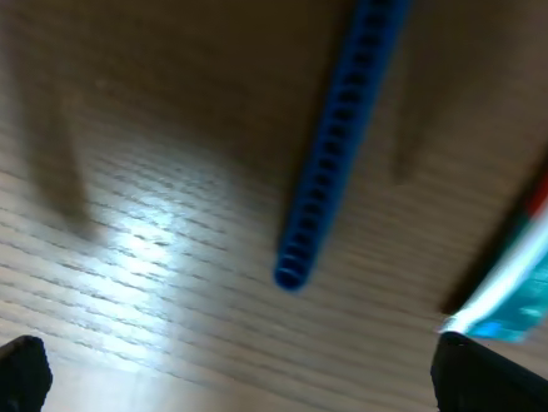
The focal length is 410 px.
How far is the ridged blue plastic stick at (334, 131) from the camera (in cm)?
11.6
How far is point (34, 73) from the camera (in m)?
0.102
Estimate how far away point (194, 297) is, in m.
0.133
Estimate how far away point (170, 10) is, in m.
0.099
